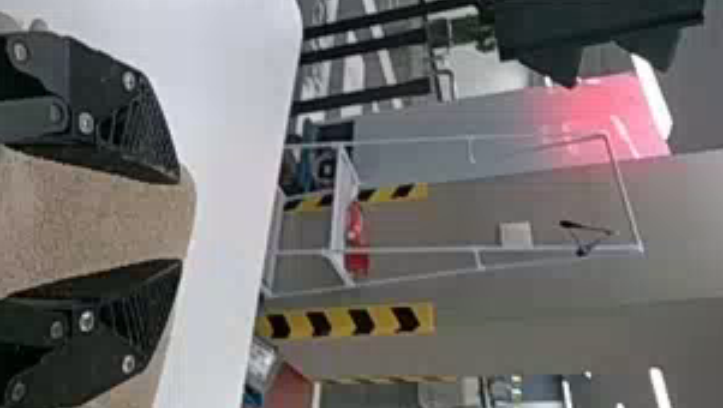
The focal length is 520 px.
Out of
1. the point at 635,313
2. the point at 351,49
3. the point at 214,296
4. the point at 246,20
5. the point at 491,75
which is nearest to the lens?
the point at 214,296

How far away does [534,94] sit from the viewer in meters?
2.674

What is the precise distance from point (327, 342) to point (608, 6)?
5.783 ft

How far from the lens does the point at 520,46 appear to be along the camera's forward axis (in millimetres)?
1967

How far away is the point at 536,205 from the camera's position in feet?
7.397

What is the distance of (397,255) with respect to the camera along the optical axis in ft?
7.537

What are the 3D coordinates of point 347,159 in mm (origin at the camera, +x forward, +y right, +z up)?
(2282, -64, 192)

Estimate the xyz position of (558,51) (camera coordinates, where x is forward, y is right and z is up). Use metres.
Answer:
(1.970, 0.738, 0.572)

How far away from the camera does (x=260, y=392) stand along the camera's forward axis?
2070 mm

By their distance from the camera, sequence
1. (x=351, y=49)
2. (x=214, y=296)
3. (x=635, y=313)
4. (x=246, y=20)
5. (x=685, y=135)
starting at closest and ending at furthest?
(x=214, y=296)
(x=246, y=20)
(x=635, y=313)
(x=351, y=49)
(x=685, y=135)

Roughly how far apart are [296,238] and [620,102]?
1696 mm

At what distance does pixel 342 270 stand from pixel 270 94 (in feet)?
4.789

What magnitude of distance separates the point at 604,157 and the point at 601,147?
2.20 inches

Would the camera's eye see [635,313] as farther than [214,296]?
Yes

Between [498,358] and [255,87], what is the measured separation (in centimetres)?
212.2

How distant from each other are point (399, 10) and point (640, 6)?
86.1 centimetres

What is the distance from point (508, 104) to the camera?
2.677 metres

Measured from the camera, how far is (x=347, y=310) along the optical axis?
2219 mm

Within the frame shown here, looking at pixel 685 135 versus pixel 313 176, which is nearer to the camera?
pixel 313 176

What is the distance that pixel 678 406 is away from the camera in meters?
5.118

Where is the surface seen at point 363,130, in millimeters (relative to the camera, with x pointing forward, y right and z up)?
(2802, 11, 390)

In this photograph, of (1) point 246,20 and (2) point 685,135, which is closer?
(1) point 246,20

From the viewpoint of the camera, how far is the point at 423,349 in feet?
7.733
